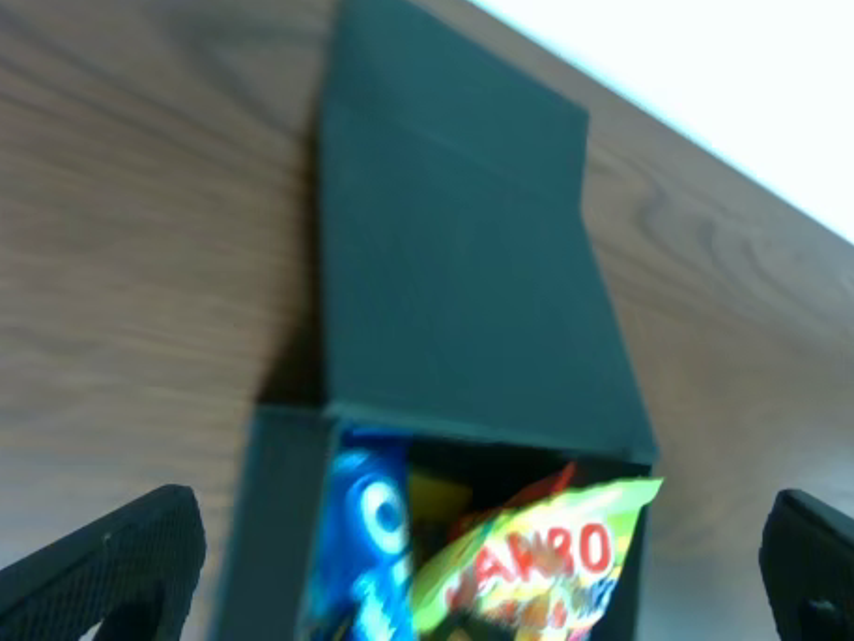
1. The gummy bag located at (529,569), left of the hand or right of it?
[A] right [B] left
[A]
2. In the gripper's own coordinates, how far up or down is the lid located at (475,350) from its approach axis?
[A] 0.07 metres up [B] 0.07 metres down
[B]
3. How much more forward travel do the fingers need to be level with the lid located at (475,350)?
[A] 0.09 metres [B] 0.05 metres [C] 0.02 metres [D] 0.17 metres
[D]
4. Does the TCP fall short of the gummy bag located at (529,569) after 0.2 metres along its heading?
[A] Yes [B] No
[B]
